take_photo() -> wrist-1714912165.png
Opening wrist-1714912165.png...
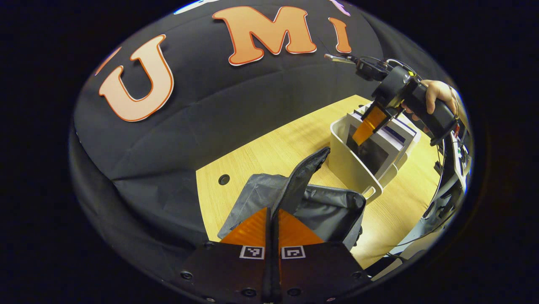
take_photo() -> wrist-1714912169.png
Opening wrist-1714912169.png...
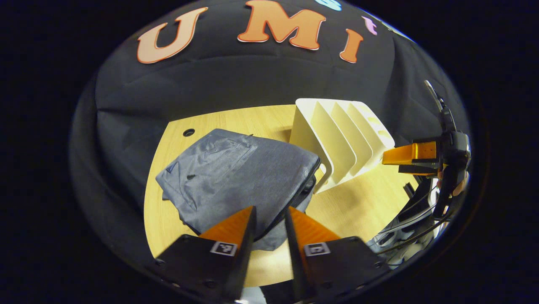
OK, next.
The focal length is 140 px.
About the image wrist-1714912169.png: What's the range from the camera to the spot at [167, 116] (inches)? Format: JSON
{"value_in": 20.8}
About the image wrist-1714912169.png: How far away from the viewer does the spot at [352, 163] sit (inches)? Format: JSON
{"value_in": 12.8}
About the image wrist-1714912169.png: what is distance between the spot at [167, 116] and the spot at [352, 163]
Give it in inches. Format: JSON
{"value_in": 32.6}
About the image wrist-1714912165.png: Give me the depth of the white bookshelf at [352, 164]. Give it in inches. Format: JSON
{"value_in": 12.6}
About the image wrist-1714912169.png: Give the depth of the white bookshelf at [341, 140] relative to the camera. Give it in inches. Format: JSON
{"value_in": 14.0}
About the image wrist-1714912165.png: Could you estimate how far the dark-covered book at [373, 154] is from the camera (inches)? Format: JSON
{"value_in": 10.5}
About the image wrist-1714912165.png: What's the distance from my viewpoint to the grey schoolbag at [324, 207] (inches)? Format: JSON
{"value_in": 13.8}
